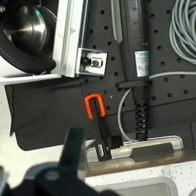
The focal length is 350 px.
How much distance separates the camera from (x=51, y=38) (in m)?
0.55

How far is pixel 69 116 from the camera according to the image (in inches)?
23.64

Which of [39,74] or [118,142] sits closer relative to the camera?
[39,74]

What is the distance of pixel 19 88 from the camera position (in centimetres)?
62.2

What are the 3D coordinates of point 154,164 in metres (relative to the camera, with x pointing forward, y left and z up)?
(0.729, -0.117, -0.139)

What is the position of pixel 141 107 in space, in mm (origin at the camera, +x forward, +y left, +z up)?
(521, -65, -15)

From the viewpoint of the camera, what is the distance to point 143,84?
0.52m

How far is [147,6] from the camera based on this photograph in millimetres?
527

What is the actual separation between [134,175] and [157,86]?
0.888 ft

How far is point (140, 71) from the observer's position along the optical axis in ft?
1.69

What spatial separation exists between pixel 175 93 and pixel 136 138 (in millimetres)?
90

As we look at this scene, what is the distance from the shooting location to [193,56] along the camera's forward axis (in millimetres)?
507

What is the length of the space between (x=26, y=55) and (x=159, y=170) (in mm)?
385

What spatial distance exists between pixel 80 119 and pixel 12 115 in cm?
13.2

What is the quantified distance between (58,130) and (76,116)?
0.04 meters

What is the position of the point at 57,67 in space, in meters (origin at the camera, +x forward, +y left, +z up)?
(0.508, 0.057, 0.044)

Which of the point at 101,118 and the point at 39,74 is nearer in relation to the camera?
the point at 39,74

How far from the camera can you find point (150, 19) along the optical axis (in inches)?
20.81

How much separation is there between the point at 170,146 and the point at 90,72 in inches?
14.38

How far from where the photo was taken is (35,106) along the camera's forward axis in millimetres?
622

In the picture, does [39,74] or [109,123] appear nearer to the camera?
[39,74]
